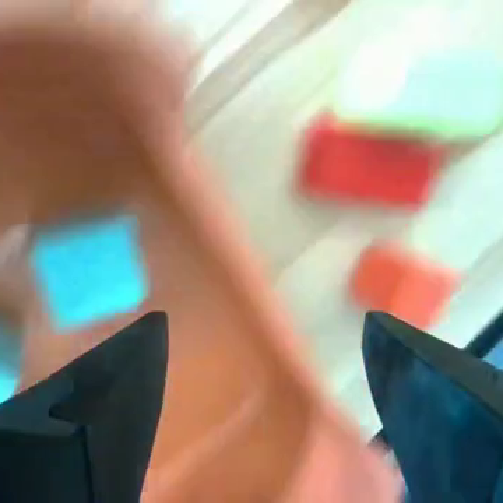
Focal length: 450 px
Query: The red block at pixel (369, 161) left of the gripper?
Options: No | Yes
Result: No
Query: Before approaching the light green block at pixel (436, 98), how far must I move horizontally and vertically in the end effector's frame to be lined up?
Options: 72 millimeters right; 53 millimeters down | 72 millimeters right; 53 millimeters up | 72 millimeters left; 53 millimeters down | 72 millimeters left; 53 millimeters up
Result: 72 millimeters right; 53 millimeters up
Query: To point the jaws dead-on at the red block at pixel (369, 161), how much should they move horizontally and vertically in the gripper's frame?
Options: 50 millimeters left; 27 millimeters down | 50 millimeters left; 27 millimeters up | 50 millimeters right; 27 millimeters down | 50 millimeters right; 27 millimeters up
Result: 50 millimeters right; 27 millimeters up
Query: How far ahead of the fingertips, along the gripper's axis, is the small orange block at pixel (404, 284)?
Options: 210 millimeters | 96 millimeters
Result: 96 millimeters
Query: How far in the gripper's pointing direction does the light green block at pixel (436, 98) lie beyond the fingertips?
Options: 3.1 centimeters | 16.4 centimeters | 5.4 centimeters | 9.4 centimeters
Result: 9.4 centimeters
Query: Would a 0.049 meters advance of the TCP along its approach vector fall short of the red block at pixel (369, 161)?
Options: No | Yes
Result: Yes
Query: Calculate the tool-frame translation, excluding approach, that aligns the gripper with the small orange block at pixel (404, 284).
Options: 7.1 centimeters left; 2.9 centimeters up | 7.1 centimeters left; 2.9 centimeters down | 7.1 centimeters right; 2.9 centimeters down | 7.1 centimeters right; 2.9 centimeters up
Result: 7.1 centimeters right; 2.9 centimeters down
